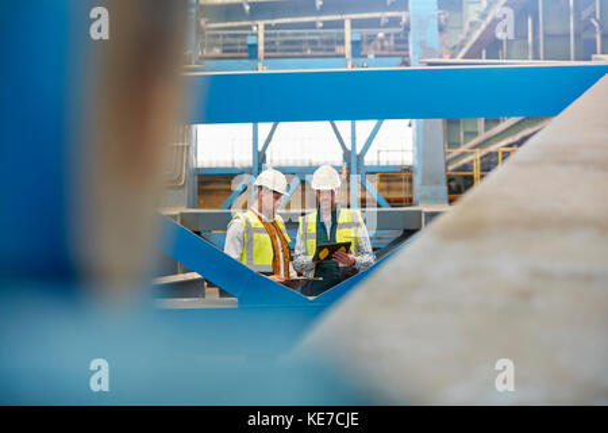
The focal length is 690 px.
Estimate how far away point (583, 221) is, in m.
2.004
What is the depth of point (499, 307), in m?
1.980
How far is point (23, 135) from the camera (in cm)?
245.3
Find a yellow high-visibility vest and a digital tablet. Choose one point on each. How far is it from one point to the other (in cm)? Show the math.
Yellow high-visibility vest: pixel (258, 241), depth ≈ 453.3 cm
Digital tablet: pixel (330, 251), depth ≈ 428.4 cm
Offset across the image ≈ 46.1 cm
Depth offset = 453.3 − 428.4 = 24.9 cm
Distance = √(offset across the image² + depth offset²) = √(46.1² + 24.9²) = 52.4 cm
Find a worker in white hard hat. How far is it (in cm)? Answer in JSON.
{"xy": [330, 233], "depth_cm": 459.5}
